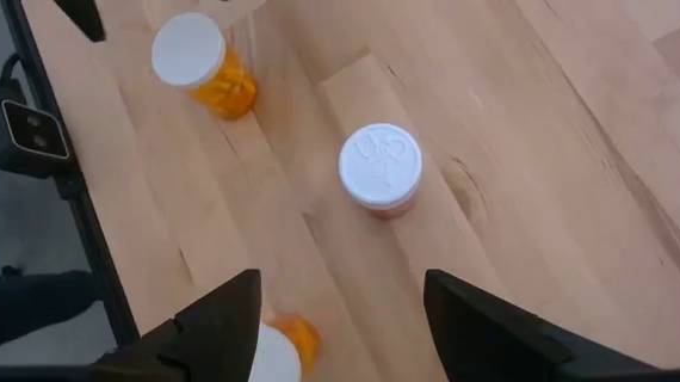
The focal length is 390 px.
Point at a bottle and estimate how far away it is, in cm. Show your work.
Location: (198, 66)
Edges: (163, 26), (247, 110)
Span in the image = sqrt((247 - 163)^2 + (110 - 26)^2) = 119 px
True span ≈ 7.4 cm
Distance from the camera = focal length * true span / span in the image = 390 * 7.4 / 119 = 24.3 cm
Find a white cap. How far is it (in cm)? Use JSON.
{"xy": [190, 43], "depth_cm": 22.4}
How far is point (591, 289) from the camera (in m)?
0.22
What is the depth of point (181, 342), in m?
0.07
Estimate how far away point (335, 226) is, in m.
0.26
